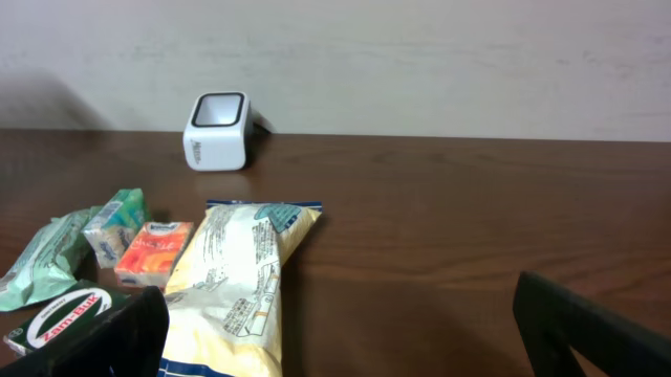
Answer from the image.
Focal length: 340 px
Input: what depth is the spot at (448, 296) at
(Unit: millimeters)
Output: 301
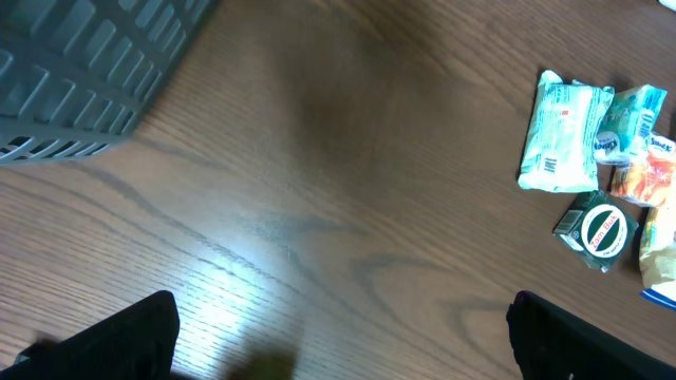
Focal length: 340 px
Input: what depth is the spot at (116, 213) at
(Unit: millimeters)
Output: 309
